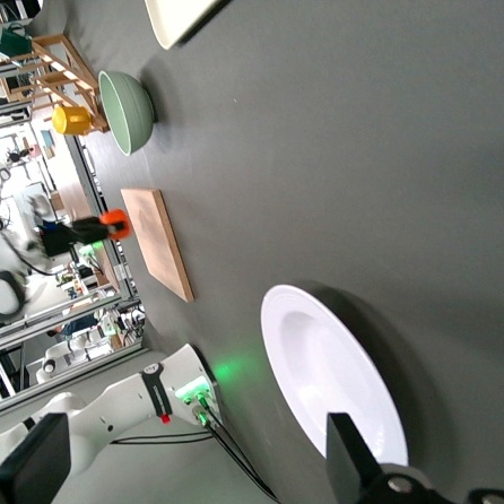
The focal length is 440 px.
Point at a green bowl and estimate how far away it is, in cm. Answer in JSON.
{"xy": [126, 101], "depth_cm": 65.6}
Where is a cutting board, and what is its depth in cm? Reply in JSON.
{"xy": [148, 217], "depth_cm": 94.8}
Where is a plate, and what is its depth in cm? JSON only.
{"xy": [323, 370], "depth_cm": 47.3}
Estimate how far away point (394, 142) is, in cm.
28.2
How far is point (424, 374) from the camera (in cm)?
33.9
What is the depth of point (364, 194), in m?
0.327
